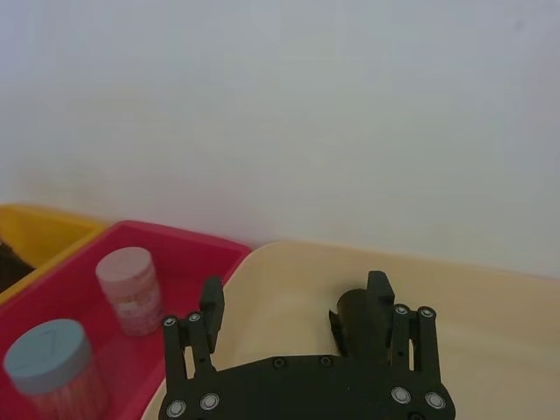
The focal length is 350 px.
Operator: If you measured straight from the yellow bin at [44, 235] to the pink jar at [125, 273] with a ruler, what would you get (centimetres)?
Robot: 21.0
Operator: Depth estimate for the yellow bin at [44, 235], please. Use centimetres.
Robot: 44.1
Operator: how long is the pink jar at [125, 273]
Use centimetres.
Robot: 8.9
